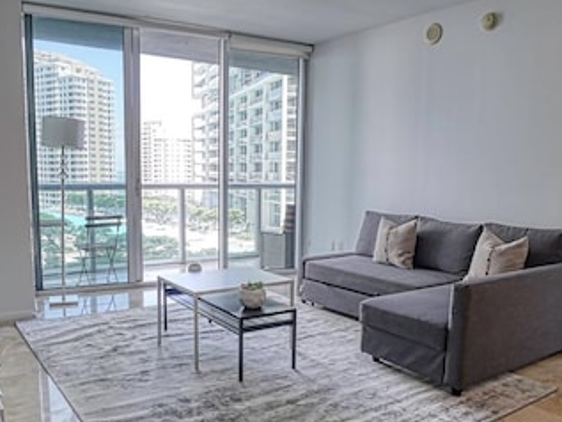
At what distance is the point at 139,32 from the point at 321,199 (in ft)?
8.44

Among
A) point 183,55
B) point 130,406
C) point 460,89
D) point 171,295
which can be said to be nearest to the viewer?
point 130,406

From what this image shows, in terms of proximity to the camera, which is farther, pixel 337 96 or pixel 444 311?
pixel 337 96

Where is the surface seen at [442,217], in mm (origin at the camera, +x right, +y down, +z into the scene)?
(1423, 66, 4704)

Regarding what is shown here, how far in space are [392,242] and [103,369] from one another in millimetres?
2546

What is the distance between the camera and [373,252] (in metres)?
4.87

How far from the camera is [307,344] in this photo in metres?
3.69

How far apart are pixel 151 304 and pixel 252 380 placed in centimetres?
193

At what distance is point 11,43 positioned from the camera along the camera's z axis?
158 inches

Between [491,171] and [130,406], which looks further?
[491,171]

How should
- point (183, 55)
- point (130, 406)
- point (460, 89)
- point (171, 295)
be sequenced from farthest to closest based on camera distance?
point (183, 55)
point (460, 89)
point (171, 295)
point (130, 406)

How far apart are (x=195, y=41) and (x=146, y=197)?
166 centimetres

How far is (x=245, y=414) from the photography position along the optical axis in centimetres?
264

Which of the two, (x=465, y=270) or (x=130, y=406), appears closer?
(x=130, y=406)

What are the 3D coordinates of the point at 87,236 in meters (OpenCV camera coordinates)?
(-1.89, 0.27, 5.26)

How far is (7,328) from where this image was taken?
3.96 metres

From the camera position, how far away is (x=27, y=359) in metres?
3.36

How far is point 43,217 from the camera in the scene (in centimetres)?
495

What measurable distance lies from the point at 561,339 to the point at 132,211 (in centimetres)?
390

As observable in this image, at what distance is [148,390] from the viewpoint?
2.90 metres

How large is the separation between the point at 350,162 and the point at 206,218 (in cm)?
172

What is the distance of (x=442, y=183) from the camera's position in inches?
185

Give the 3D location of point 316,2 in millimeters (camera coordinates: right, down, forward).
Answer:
(294, -1702, 4524)
